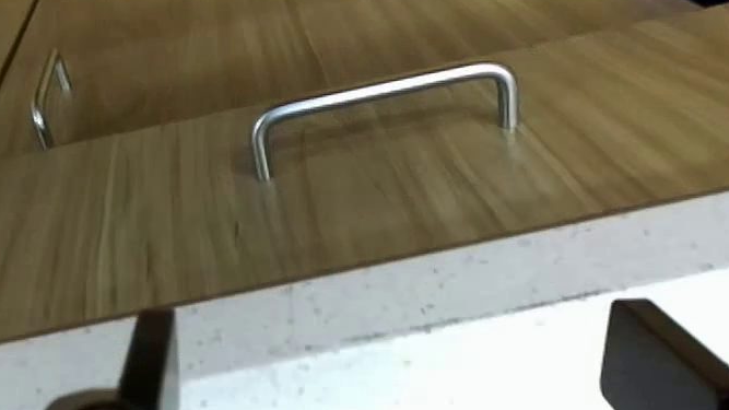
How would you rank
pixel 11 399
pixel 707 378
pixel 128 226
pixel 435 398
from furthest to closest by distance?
pixel 128 226 → pixel 435 398 → pixel 11 399 → pixel 707 378

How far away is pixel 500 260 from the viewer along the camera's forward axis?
0.25m

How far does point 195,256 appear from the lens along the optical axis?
0.933 feet

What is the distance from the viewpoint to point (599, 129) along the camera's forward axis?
32.9 cm

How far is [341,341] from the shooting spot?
22.6 centimetres

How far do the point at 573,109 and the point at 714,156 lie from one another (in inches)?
2.45

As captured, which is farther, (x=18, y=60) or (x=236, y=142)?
(x=18, y=60)

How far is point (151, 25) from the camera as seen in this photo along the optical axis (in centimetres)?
61.8

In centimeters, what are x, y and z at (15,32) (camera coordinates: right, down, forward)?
(-29.7, -14.8, 65.3)

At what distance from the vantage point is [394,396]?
0.24m

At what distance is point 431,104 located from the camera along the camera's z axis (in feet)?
1.20

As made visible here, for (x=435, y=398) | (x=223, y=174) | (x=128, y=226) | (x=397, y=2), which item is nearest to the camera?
(x=435, y=398)

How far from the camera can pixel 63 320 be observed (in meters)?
0.26

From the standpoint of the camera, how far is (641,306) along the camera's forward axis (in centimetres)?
16.1

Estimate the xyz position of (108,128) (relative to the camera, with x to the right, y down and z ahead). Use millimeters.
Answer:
(-150, -45, 454)

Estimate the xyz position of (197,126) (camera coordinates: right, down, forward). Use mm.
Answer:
(-80, -38, 378)

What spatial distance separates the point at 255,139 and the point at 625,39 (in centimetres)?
18.9

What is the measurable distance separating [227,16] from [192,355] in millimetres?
434

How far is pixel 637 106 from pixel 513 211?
0.09 meters

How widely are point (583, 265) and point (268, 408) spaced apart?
0.10 metres

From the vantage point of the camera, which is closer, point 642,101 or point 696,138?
point 696,138

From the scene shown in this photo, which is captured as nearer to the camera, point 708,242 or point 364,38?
point 708,242

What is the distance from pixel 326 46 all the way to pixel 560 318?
332 mm
